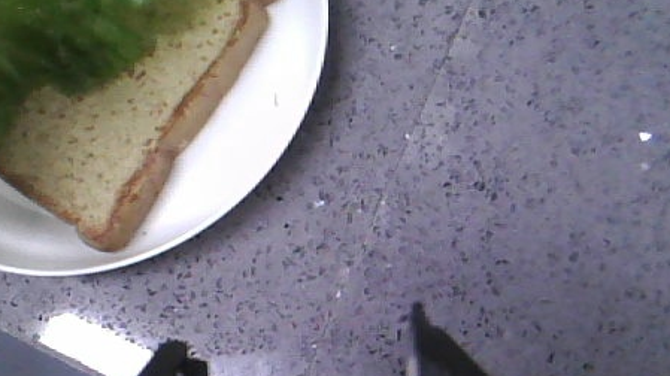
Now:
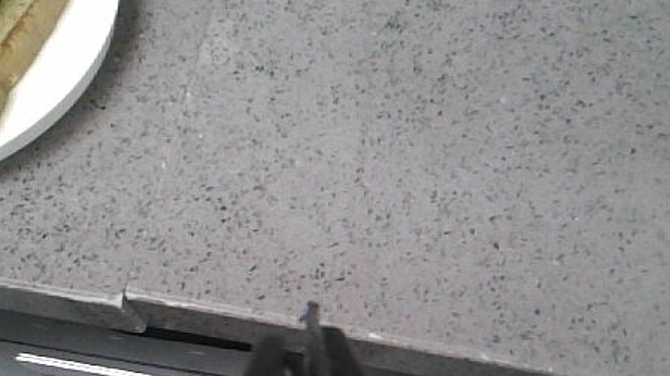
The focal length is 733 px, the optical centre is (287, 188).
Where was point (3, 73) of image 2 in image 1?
[172, 143]
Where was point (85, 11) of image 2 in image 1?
[277, 65]
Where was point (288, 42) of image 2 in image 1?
[524, 154]
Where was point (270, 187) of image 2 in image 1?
hidden
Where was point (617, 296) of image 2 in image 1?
out of view
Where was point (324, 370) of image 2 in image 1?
on the gripper
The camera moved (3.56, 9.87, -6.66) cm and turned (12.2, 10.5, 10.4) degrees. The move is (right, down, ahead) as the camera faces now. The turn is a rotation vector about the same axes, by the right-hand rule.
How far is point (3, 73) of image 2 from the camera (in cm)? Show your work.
Match in image 1: (172, 143)
Lens distortion: small
With the camera's turn undone = (172, 143) rotated by (-12.2, -10.5, -10.4) degrees = (34, 337)
Parallax in y = 337 − 73 = 264 px
Pixels from centre = 337 − 188 = 149 px
Depth = (focal length × move down − pixels from centre × move ahead) / parallax = (733 × 9.87 − 149 × (-6.66)) / 264 = (7234.71 − (-992.34)) / 264 = 8227.05 / 264 = 31.2 cm
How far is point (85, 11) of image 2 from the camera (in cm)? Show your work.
Match in image 1: (277, 65)
Lens distortion: small
With the camera's turn undone = (277, 65) rotated by (-12.2, -10.5, -10.4) degrees = (134, 237)
Parallax in y = 237 − 11 = 226 px
Pixels from centre = 237 − 188 = 49 px
Depth = (focal length × move down − pixels from centre × move ahead) / parallax = (733 × 9.87 − 49 × (-6.66)) / 226 = (7234.71 − (-326.34)) / 226 = 7561.05 / 226 = 33.5 cm
